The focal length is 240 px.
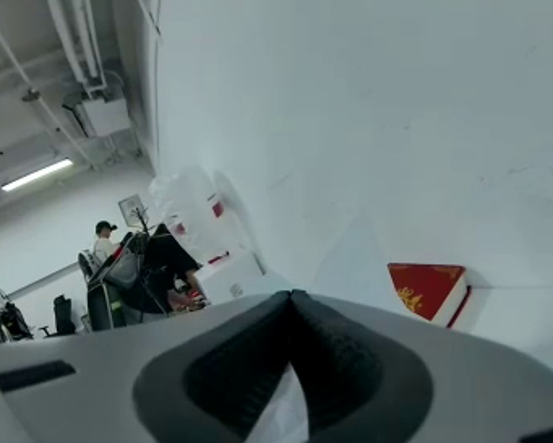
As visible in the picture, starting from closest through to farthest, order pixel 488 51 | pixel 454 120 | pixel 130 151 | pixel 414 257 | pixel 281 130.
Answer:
pixel 488 51 → pixel 454 120 → pixel 414 257 → pixel 281 130 → pixel 130 151

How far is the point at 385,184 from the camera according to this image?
39.6 centimetres

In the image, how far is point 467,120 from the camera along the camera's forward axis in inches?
9.23

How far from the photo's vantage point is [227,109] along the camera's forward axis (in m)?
0.759

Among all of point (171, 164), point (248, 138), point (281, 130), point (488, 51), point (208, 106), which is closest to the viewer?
point (488, 51)

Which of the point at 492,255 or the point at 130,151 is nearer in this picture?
the point at 492,255

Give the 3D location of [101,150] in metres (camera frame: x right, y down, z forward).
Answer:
(-3.202, -1.161, 3.799)

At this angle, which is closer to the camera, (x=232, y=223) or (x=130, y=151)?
(x=232, y=223)

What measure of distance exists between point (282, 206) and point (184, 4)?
860 millimetres

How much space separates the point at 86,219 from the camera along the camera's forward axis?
4.152 metres

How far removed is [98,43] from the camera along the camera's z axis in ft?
6.494

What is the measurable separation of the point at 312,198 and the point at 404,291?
1.008ft

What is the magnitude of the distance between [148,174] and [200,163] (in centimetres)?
386.0

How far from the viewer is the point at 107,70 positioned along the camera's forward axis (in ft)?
7.010

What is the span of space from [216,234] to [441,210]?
97.6 cm

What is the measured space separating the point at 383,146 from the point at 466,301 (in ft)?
0.927

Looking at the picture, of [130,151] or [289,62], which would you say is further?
[130,151]

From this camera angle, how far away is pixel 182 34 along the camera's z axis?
80.6cm

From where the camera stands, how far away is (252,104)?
620 mm

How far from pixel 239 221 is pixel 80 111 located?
2.721 m

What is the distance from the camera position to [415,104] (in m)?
0.279

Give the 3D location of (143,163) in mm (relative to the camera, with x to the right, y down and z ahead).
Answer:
(-2692, -1088, 4508)

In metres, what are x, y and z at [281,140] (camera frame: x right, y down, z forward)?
(0.011, -0.202, 0.587)
